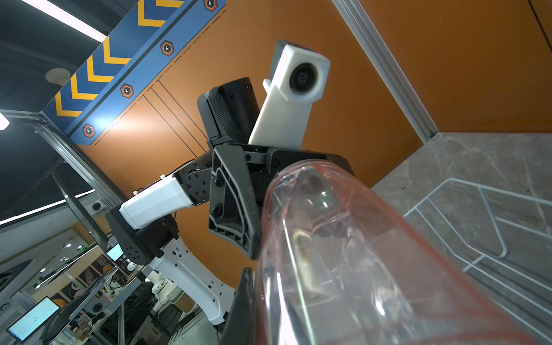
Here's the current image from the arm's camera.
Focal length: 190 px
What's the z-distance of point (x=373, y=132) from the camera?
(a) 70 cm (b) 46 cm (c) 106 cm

a

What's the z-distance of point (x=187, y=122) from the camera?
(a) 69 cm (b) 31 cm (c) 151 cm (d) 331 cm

a

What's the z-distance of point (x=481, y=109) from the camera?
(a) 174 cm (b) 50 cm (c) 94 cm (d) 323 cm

b

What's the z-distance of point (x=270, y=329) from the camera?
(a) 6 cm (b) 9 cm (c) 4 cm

a

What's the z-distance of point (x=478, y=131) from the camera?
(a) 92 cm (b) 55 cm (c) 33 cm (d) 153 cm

b

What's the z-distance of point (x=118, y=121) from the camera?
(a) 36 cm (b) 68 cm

b

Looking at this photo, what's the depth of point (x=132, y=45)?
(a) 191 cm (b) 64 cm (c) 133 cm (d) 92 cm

b

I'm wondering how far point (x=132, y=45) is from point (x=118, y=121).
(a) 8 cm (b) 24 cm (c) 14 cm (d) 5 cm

b

